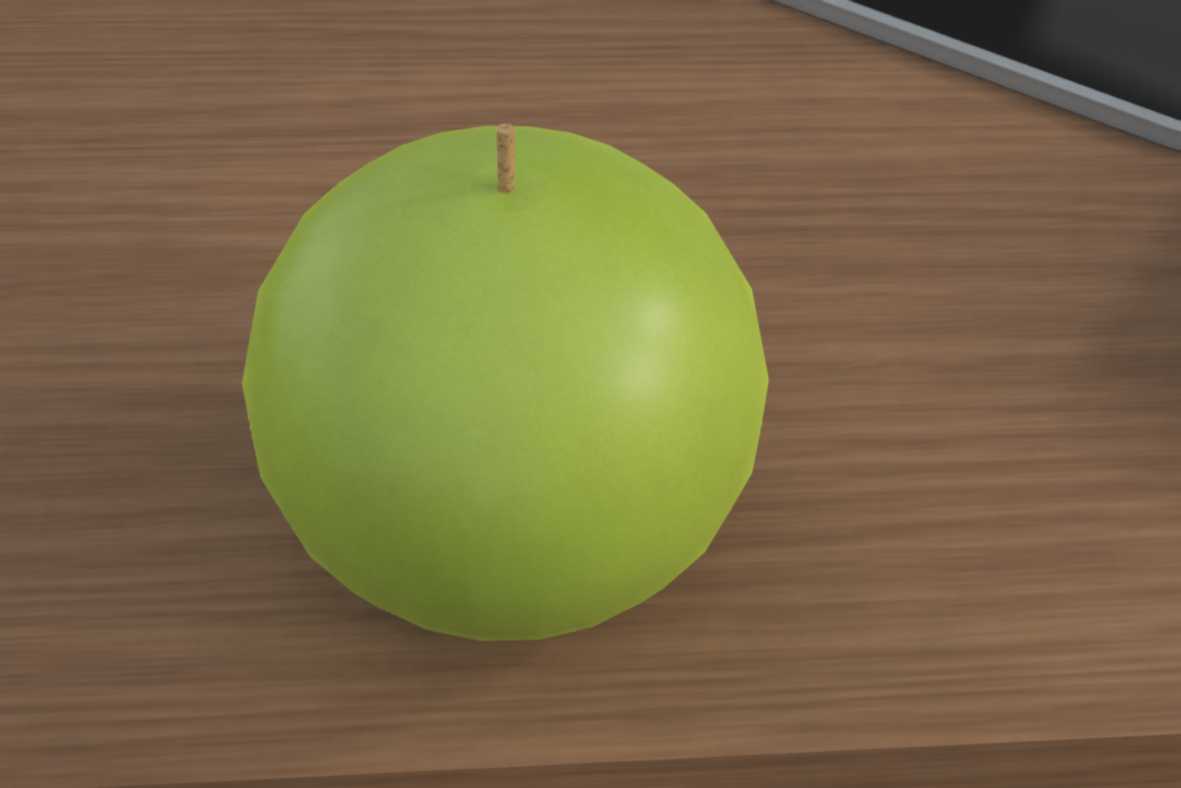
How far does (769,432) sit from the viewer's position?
290mm

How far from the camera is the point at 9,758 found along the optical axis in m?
0.233

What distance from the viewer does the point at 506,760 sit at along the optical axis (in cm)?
23.7

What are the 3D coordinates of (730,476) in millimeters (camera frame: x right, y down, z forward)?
(21, 12, 223)

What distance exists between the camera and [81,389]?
29.2cm

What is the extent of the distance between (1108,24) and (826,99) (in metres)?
0.081

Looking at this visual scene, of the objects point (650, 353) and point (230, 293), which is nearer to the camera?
point (650, 353)

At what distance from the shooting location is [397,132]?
35.9cm

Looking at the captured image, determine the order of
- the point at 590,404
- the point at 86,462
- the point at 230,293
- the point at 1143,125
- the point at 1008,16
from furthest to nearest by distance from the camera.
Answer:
1. the point at 1008,16
2. the point at 1143,125
3. the point at 230,293
4. the point at 86,462
5. the point at 590,404

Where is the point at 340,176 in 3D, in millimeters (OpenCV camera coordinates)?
(-58, -50, 345)

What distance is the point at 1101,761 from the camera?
0.250 metres

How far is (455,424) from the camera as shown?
0.201 metres

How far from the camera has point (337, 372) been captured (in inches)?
8.14

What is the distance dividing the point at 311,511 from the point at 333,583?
45 millimetres

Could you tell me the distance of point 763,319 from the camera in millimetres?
314

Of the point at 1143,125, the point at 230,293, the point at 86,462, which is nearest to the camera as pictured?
the point at 86,462

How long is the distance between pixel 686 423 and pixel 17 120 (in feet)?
0.726

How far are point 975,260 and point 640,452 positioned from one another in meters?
0.151

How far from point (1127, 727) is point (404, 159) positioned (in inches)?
5.84

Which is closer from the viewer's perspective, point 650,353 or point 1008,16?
point 650,353

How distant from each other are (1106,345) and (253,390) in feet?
0.594

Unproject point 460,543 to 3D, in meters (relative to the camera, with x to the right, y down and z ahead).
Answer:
(-0.018, 0.021, 0.207)

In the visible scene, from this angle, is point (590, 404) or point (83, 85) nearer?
point (590, 404)
